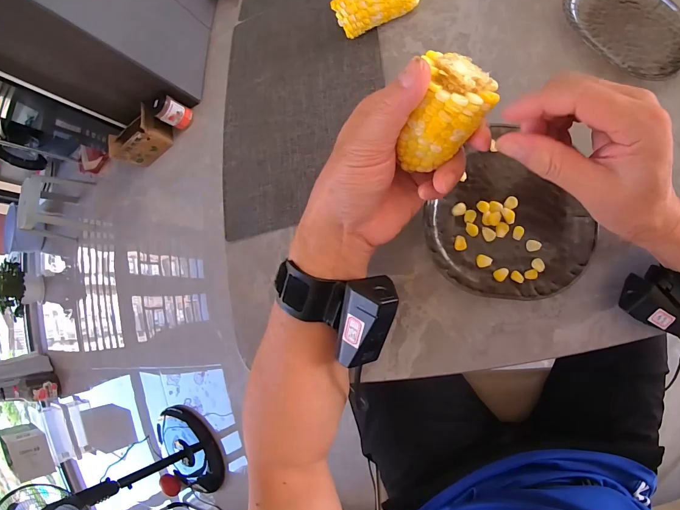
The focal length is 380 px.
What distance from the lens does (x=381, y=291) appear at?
0.809 feet

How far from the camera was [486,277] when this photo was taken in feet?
0.96

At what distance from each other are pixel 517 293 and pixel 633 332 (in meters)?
0.12

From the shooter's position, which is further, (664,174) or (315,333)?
(315,333)

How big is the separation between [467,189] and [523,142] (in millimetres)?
128

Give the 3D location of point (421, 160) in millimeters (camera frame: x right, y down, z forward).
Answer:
(50, -60, 227)

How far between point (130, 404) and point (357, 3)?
334.3 cm

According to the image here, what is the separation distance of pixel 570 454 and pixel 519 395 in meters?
0.16

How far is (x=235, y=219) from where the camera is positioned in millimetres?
400

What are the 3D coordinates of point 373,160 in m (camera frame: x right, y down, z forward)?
(0.019, -0.056, 0.217)

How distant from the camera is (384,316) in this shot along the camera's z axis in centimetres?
24.9

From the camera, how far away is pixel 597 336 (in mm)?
257

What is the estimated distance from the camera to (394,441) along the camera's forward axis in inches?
19.76

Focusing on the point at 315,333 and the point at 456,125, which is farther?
the point at 315,333

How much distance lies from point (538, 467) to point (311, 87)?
52.7 centimetres

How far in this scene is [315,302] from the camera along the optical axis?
0.27m

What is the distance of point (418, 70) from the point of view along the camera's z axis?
0.18m

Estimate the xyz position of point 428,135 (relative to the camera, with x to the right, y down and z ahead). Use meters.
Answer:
(0.050, -0.071, 0.210)

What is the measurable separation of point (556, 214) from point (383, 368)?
0.680ft

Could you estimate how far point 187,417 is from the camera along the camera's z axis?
149.1 cm
